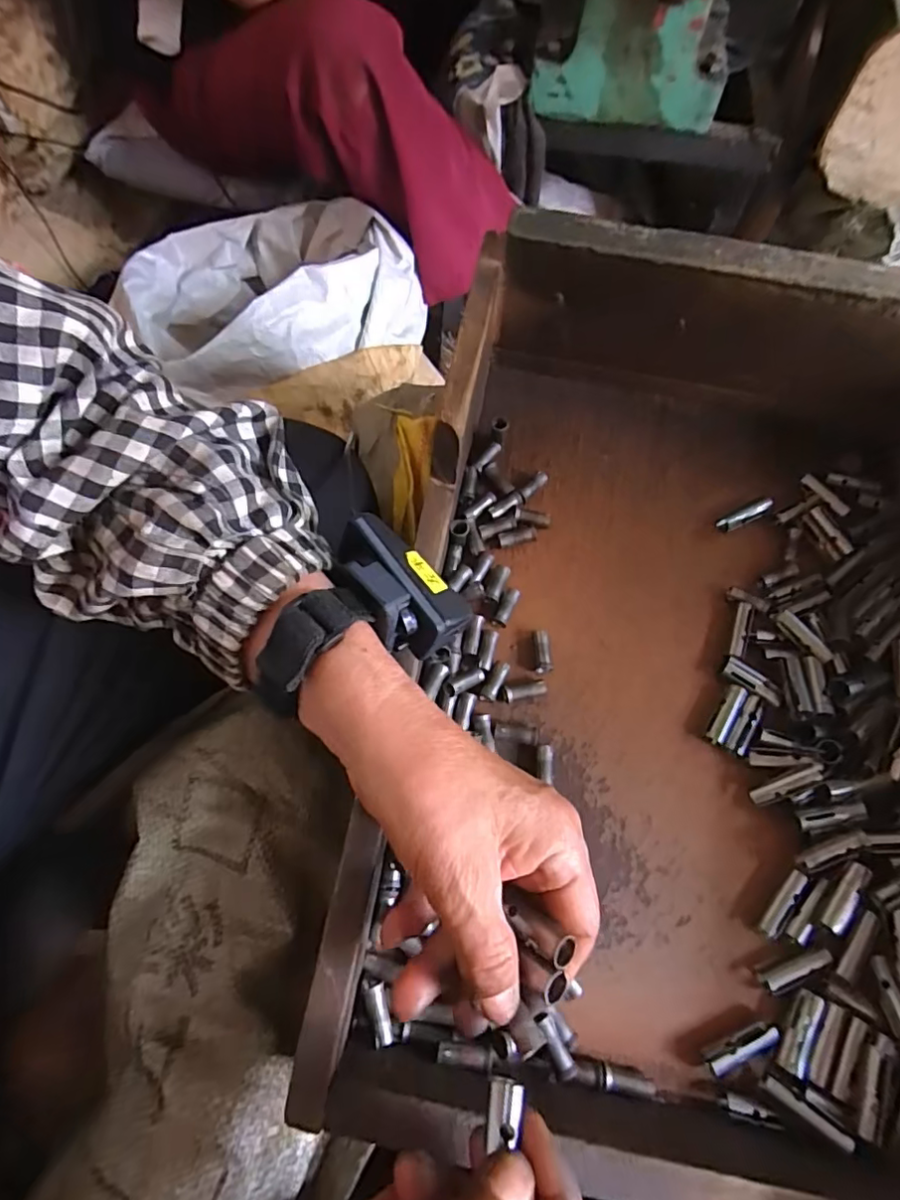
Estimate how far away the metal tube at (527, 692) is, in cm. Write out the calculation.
Edges: (502, 695), (546, 685)
Real size ≈ 2.7 cm
Size in the image = √((546 − 502)² + (695 − 685)²) = 45 px
Focal length ≈ 570 px
Depth = focal length × real size / size in the image = 570 × 2.7 / 45 = 34.2 cm
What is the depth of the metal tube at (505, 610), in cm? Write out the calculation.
Edges: (514, 588), (497, 625)
Real size ≈ 2.5 cm
Size in the image = √((514 − 497)² + (625 − 588)²) = 41 px
Depth = focal length × real size / size in the image = 570 × 2.5 / 41 = 34.8 cm
